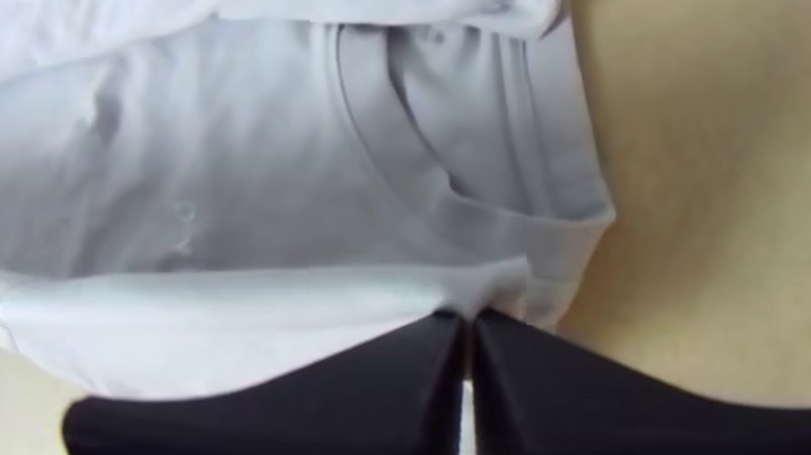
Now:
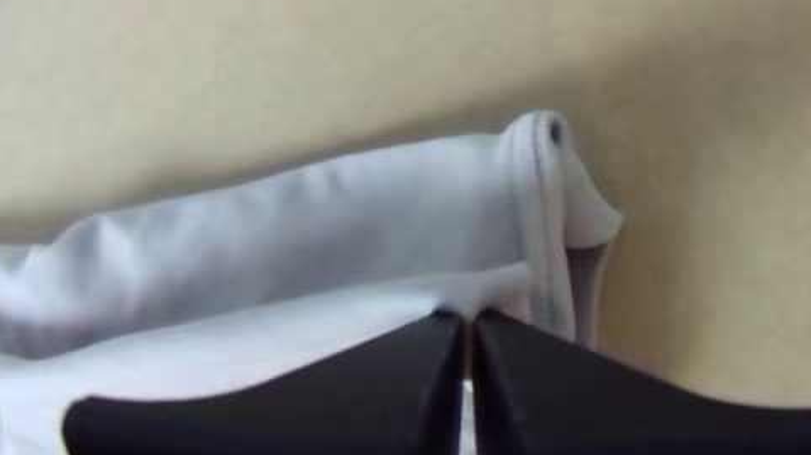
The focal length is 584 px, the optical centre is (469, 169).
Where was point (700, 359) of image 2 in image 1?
out of view
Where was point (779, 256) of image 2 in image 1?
out of view
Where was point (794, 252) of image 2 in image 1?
out of view
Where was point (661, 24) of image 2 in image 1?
out of view
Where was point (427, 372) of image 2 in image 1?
on the gripper
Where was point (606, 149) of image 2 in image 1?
out of view
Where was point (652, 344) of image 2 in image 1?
out of view
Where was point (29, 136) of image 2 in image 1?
out of view
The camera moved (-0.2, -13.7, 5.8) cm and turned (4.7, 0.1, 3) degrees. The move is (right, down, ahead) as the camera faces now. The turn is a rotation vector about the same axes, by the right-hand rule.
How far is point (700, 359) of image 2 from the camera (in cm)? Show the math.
In image 1: out of view, so can't triangulate
Depth by eye ≈ 15.3 cm
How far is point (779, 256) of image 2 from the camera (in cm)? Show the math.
In image 1: out of view, so can't triangulate
Depth by eye ≈ 15.4 cm
